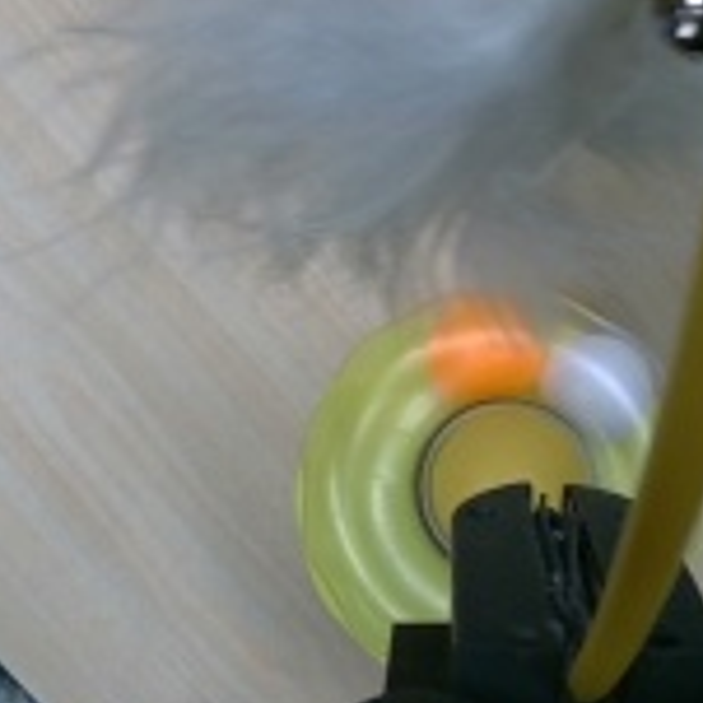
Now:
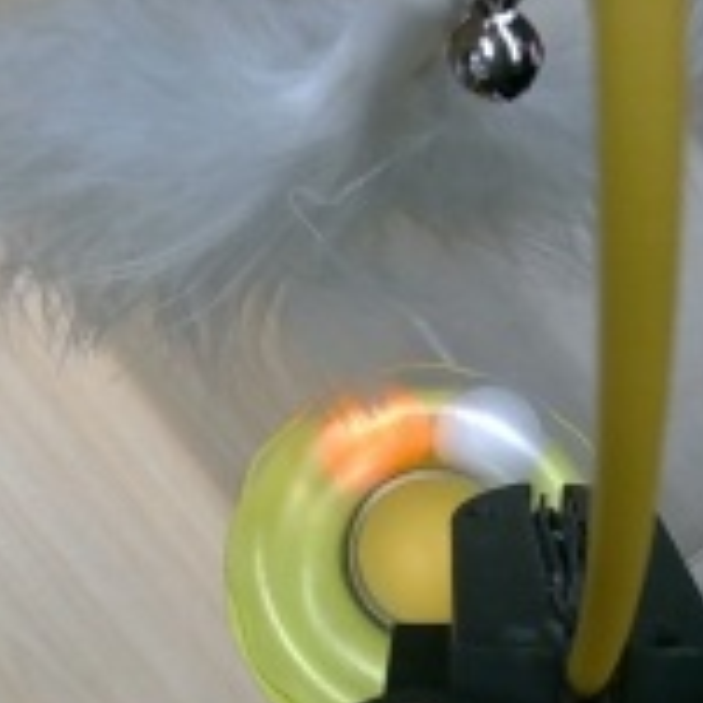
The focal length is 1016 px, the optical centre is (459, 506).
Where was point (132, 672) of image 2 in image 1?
[138, 279]
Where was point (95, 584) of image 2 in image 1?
[59, 125]
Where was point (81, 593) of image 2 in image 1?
[37, 143]
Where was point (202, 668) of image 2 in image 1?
[257, 266]
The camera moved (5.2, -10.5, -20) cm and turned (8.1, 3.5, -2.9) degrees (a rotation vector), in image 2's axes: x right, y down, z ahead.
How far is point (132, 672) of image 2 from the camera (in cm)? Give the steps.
In image 1: (138, 279)
Lens distortion: small
Corrected for the turn = (138, 279) rotated by (-8.1, -3.5, 2.9) degrees = (85, 406)
Disparity in y = 406 - 672 = -266 px
Pixels from centre = 406 - 506 = -100 px
Depth = (focal length · move down - pixels from centre · move ahead) / disparity = (1016 · (-10.5) - (-100) · (-20)) / (-266) = (-10668 - 2000) / (-266) = -12668 / (-266) = 47.6 cm
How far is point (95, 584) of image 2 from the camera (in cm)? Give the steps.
In image 1: (59, 125)
Lens distortion: small
Corrected for the turn = (59, 125) rotated by (-8.1, -3.5, 2.9) degrees = (21, 254)
Disparity in y = 254 - 584 = -330 px
Pixels from centre = 254 - 506 = -252 px
Depth = (focal length · move down - pixels from centre · move ahead) / disparity = (1016 · (-10.5) - (-252) · (-20)) / (-330) = (-10668 - 5040) / (-330) = -15708 / (-330) = 47.6 cm
